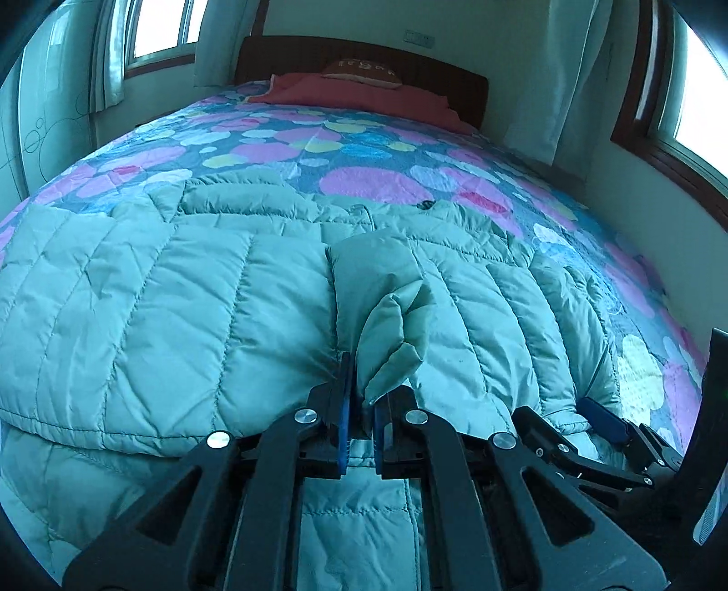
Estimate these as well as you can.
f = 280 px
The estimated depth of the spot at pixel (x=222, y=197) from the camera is 21 centimeters.
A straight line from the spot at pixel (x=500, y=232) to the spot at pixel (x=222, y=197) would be 29 centimeters long.
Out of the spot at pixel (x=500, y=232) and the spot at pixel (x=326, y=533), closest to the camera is the spot at pixel (x=326, y=533).
